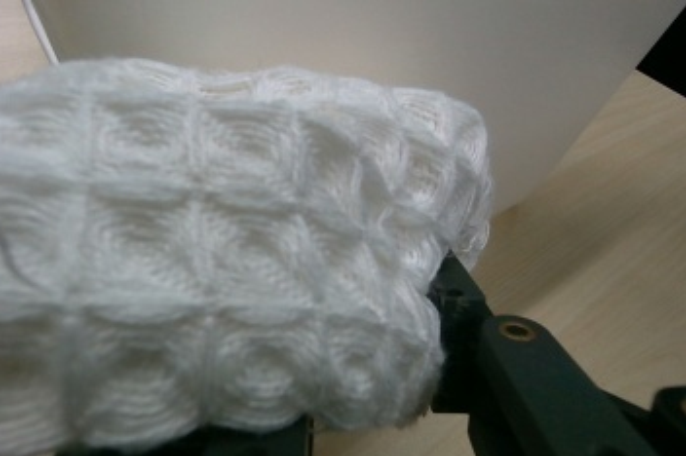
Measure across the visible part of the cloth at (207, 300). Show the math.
Real size ≈ 4.9 cm
Edges: (207, 73), (207, 423)
Size in the image = 423 - 73 = 350 px
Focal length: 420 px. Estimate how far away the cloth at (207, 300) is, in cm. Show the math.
Depth = focal length × real size / size in the image = 420 × 4.9 / 350 = 5.9 cm
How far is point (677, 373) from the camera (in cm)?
22.2
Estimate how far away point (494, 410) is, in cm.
6.8
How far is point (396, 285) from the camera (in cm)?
6.8
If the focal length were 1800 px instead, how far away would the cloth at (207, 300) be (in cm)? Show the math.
Depth = focal length × real size / size in the image = 1800 × 4.9 / 350 = 25.2 cm
